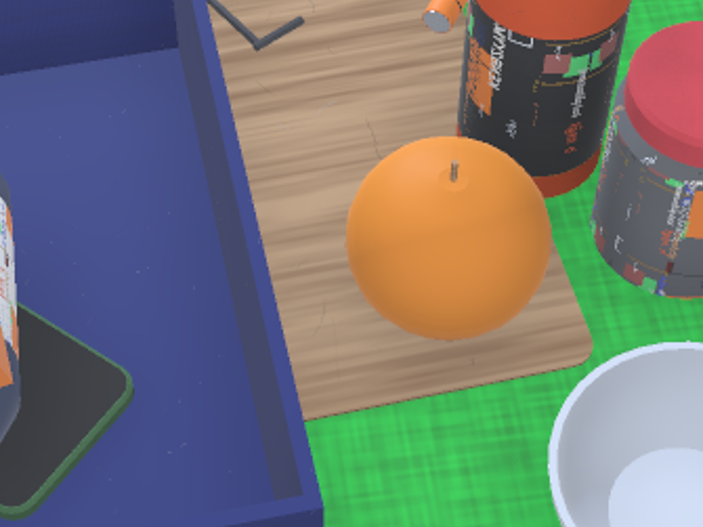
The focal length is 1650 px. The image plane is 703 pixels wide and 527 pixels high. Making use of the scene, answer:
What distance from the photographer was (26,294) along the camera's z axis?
65.6 centimetres

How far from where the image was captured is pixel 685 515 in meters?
0.604

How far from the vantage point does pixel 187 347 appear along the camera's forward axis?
25.30 inches

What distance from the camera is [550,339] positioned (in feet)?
2.133

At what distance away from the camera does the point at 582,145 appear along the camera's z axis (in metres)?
0.670

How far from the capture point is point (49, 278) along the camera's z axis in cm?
66.1

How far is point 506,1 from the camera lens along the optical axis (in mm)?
605

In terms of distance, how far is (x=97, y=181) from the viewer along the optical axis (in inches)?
27.16
